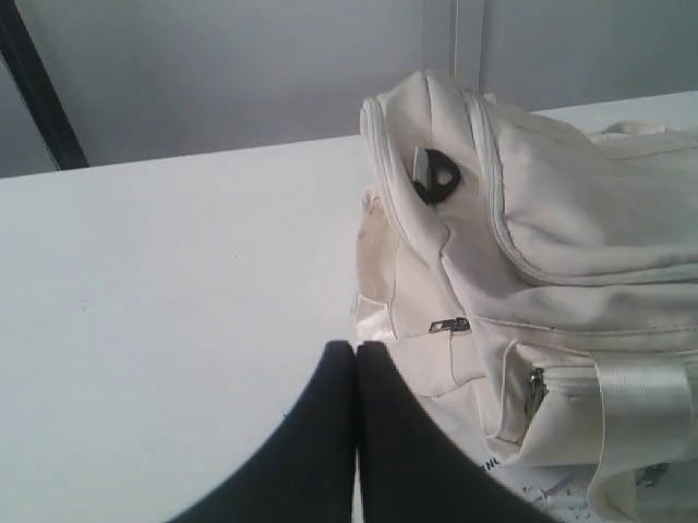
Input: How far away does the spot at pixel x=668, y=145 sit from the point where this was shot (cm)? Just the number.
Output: 47.7
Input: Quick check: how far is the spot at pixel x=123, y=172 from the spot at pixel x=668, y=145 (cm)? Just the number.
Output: 65.0
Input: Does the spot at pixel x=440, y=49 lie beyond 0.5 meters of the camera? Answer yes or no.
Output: Yes.
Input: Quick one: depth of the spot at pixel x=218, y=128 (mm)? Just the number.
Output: 1095
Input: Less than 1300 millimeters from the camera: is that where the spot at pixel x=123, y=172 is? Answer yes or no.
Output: Yes.
